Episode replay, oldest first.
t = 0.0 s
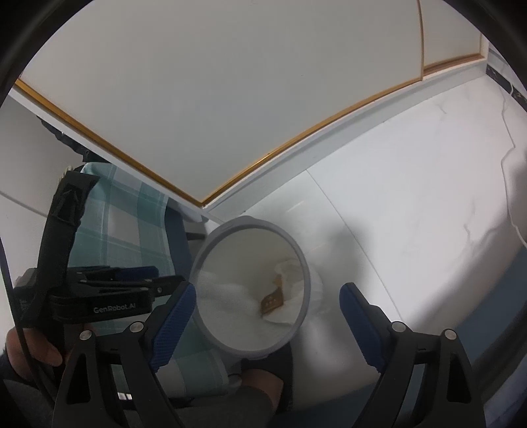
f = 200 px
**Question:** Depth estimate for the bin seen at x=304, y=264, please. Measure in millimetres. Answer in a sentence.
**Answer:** The range from the camera to the bin seen at x=304, y=264 is 238mm.

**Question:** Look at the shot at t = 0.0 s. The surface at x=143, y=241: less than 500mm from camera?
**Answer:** Yes

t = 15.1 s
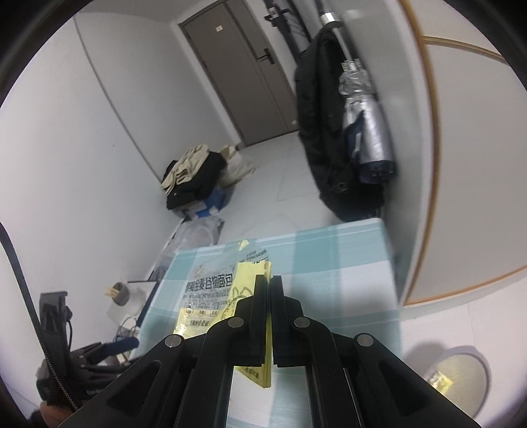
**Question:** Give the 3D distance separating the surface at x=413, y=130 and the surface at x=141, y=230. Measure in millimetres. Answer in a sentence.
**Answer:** The surface at x=141, y=230 lies at a distance from the surface at x=413, y=130 of about 1321mm.

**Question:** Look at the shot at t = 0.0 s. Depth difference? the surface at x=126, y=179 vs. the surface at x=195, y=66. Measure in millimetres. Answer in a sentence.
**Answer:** Behind the surface at x=195, y=66, at a greater camera distance, sits the surface at x=126, y=179, by 137mm.

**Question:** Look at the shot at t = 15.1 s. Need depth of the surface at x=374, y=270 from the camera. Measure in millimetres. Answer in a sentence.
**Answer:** The range from the camera to the surface at x=374, y=270 is 231mm.

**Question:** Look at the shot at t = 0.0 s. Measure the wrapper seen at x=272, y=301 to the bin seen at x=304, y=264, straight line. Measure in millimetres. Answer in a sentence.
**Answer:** The distance from the wrapper seen at x=272, y=301 to the bin seen at x=304, y=264 is 223mm.

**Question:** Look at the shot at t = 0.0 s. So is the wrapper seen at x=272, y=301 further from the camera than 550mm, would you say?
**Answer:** No

